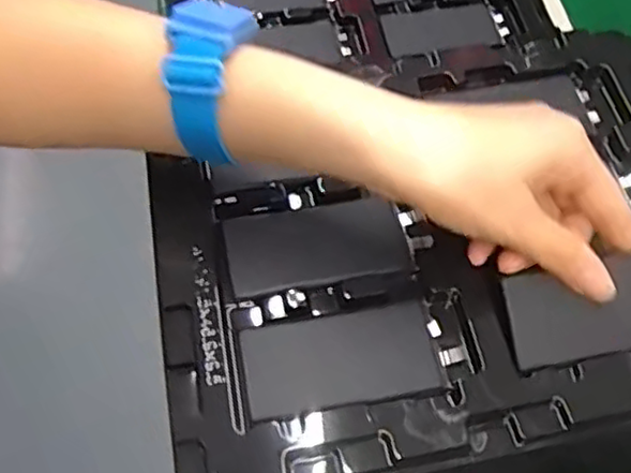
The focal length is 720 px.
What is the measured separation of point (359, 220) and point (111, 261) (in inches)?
10.40

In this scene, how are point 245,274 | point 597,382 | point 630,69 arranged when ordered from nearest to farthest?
1. point 597,382
2. point 245,274
3. point 630,69

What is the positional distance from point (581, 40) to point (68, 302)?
0.406 m

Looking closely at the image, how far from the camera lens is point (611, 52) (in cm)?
39.6

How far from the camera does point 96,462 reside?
0.613 meters

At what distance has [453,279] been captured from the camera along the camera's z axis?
327 mm

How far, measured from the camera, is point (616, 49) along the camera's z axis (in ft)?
1.304

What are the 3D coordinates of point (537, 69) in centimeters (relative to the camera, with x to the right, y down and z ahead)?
(12.3, -9.2, 39.3)

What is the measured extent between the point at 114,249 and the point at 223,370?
265mm

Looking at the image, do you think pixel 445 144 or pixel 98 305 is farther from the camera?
pixel 98 305

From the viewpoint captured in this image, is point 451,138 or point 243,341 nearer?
point 451,138

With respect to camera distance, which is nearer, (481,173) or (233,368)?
(481,173)

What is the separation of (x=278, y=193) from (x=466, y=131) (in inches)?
4.35

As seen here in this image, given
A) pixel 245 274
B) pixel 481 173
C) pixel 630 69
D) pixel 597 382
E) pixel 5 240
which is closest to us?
pixel 481 173

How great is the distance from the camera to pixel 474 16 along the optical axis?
21.44 inches

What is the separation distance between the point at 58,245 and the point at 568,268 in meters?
0.373

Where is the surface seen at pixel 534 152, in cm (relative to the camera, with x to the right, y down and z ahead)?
(8.6, -3.3, 27.8)

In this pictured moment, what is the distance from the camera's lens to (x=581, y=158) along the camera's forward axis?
0.281 m

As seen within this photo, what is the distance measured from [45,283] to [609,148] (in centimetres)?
40.2

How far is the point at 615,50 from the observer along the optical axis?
0.397 meters

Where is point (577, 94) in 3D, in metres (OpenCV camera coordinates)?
(0.145, -0.078, 0.392)

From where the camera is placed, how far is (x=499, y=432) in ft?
0.984

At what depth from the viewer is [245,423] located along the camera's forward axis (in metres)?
0.293
